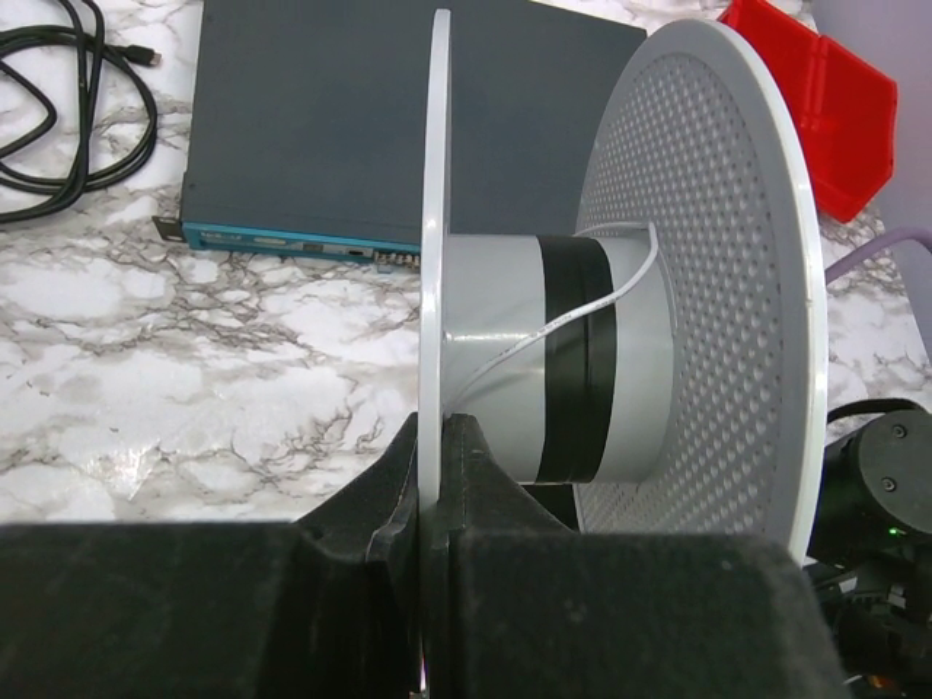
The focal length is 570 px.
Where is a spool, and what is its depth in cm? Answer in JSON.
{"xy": [674, 401], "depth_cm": 14.2}
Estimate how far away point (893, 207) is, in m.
0.748
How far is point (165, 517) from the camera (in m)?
0.419
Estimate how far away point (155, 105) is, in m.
0.479
